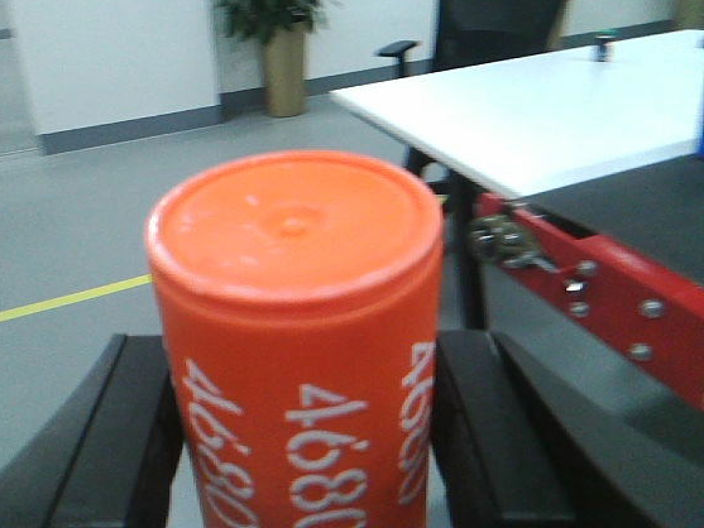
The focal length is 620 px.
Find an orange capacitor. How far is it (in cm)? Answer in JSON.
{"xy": [297, 302], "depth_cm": 7.5}
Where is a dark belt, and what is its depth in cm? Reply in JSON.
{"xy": [641, 206], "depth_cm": 78.7}
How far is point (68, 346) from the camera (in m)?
1.95
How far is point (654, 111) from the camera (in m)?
1.10
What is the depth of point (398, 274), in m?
0.08
